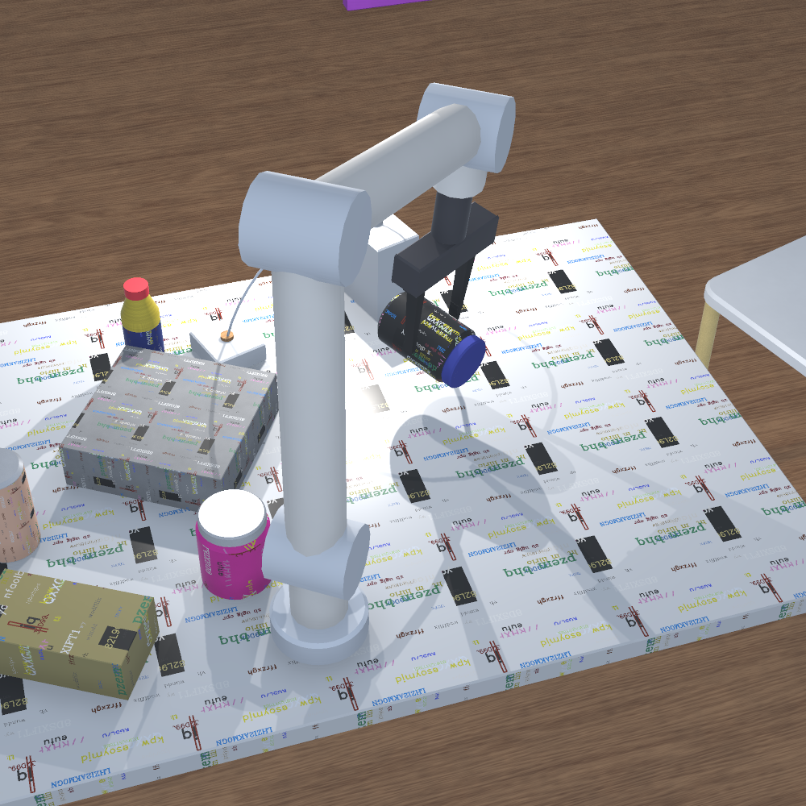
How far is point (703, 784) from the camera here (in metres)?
2.131

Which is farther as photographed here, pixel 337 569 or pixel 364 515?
pixel 364 515

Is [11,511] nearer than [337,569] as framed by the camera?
No

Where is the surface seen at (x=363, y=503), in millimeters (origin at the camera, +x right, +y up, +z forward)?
(-46, -117, 1603)

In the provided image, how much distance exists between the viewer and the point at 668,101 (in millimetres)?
3690

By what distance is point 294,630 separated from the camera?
4.653 feet

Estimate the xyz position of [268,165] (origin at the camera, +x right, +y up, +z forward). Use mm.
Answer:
(-336, 593, 3429)

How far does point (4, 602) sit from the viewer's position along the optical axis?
1.411m

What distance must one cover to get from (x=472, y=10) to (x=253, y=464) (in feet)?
9.021

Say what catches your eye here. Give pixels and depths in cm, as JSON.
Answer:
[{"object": "box", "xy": [74, 633], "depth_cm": 138.2}]

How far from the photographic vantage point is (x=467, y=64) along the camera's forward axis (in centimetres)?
383.0

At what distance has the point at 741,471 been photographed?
1.651 m

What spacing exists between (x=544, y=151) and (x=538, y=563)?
2136 mm

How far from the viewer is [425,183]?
127.8 cm

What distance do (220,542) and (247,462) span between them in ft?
0.702

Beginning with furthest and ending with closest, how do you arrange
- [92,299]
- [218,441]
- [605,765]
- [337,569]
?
1. [92,299]
2. [605,765]
3. [218,441]
4. [337,569]

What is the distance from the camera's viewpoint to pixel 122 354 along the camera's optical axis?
1700 millimetres

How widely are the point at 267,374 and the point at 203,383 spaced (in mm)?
79
